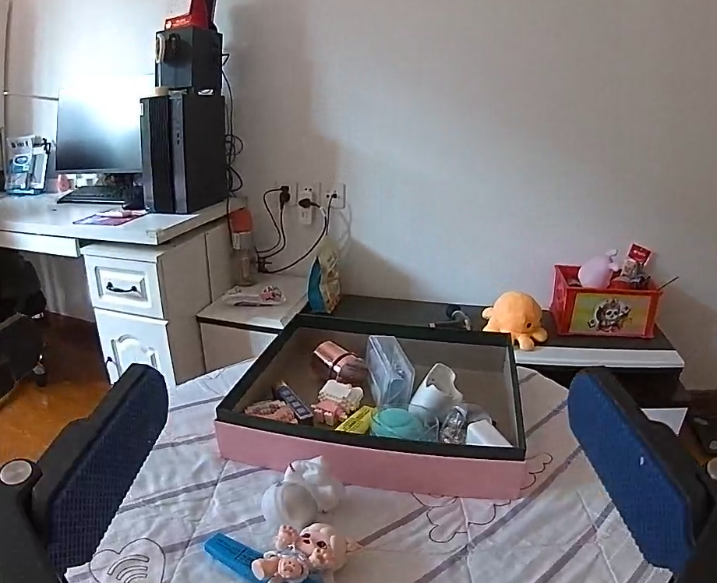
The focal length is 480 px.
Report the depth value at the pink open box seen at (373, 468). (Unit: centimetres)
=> 39.8
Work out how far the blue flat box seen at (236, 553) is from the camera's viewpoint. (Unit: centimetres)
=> 31.2
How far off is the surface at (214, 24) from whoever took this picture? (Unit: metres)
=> 1.373
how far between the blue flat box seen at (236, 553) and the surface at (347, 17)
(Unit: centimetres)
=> 153.7
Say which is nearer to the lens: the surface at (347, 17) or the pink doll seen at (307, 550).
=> pink doll seen at (307, 550)
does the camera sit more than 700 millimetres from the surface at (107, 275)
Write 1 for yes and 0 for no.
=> 1
